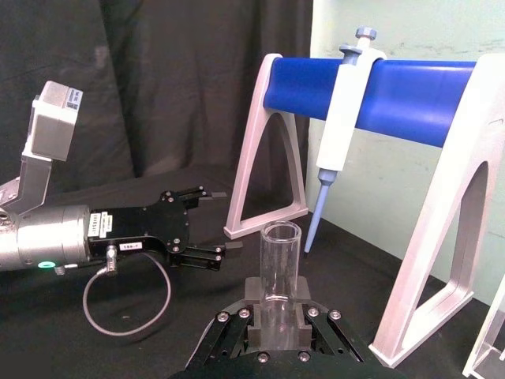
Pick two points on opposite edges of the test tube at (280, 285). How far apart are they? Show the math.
Physical size ~ 1.6 cm
Edge pixels: (261, 285), (295, 286)
Size in the image = sqrt((295 - 261)**2 + (286 - 285)**2) = 34 px
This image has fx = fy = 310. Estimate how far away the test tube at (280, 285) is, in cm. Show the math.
Distance from the camera = focal length * physical size / size in the image = 310 * 1.6 / 34 = 14.6 cm
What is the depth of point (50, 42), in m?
0.55
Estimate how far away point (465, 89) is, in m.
0.23
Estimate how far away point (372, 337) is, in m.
0.34
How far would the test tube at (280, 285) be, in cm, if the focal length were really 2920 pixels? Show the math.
Distance from the camera = focal length * physical size / size in the image = 2920 * 1.6 / 34 = 137.4 cm
